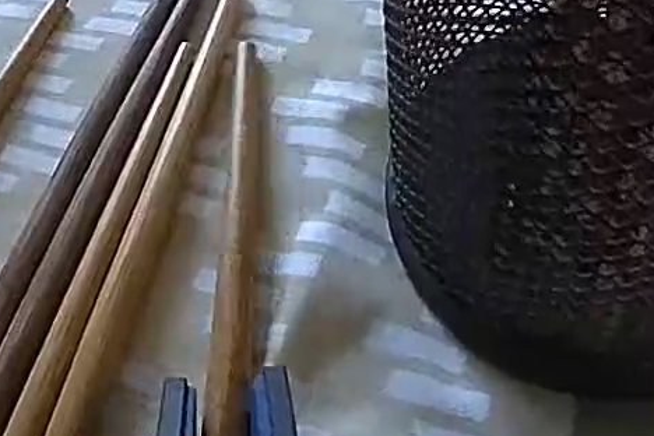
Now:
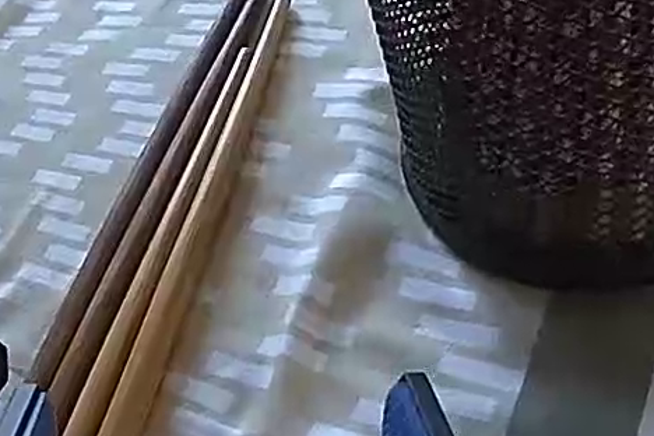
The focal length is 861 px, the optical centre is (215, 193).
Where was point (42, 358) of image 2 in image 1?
out of view
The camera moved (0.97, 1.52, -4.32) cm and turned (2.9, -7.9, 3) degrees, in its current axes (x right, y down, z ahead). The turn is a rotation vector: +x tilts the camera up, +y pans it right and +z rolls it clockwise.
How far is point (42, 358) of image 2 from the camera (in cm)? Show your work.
Match in image 1: out of view, so can't triangulate
Estimated depth ~ 18.2 cm
